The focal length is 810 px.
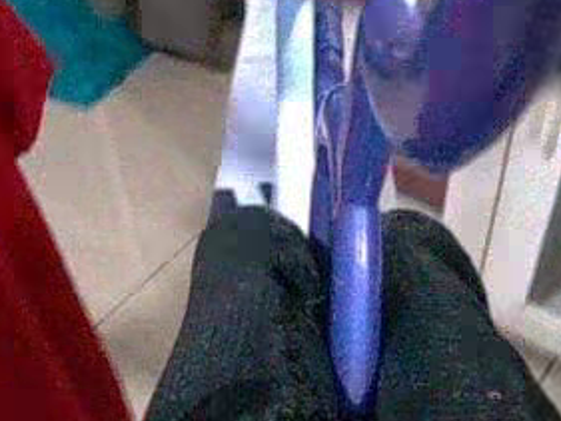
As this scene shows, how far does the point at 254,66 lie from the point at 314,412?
0.078 m

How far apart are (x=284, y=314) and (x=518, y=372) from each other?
0.020 m

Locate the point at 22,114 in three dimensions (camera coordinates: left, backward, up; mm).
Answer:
(149, -463, 56)

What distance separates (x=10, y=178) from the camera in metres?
0.455

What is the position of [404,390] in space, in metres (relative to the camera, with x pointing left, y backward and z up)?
(-0.010, -0.066, -0.015)

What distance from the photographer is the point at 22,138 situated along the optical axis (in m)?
0.471

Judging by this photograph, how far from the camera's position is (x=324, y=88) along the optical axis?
0.372 ft

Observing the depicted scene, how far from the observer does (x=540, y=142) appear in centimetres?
81.8

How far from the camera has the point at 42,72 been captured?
1.565 feet

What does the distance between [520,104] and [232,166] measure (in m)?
0.062

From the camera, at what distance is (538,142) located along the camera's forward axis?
820 mm

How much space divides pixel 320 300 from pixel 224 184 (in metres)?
0.047

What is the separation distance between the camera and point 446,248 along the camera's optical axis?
85 millimetres

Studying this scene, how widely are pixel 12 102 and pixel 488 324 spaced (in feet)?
1.393

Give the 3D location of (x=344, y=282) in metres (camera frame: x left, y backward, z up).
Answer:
(-0.006, -0.075, -0.007)

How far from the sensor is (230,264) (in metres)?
0.077

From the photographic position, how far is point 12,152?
46.5 cm
